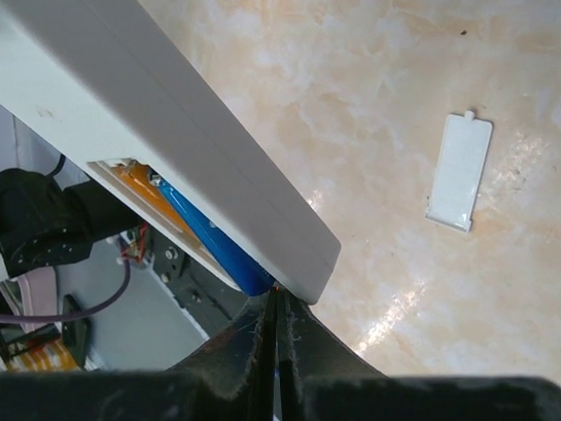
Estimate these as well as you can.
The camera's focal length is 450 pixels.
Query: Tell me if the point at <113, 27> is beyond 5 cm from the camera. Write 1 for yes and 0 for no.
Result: 1
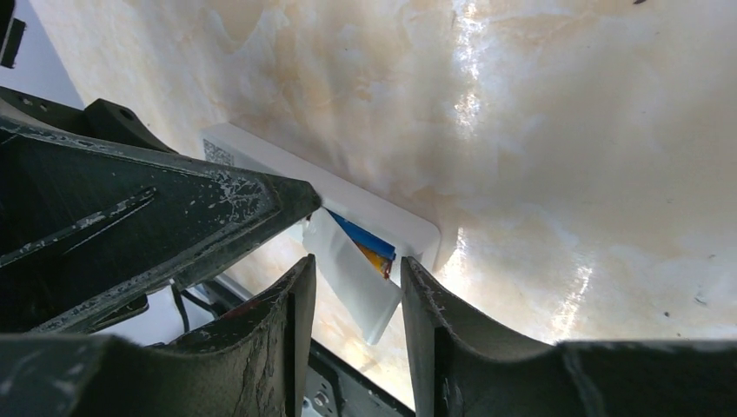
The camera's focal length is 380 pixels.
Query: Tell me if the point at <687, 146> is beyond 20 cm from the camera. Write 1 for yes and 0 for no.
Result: 0
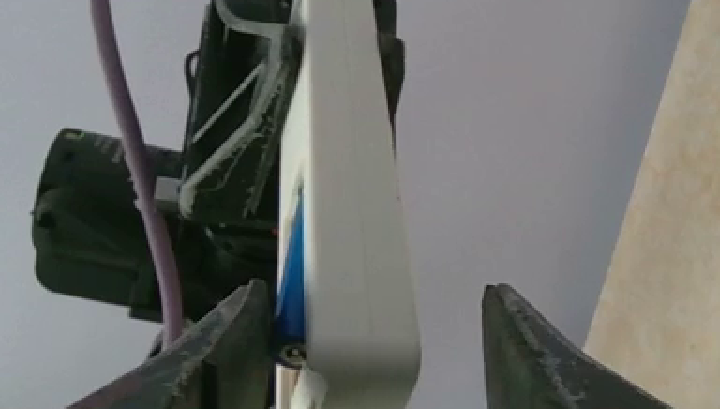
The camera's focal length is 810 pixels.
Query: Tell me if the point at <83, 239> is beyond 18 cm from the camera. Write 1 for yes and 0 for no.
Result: 1
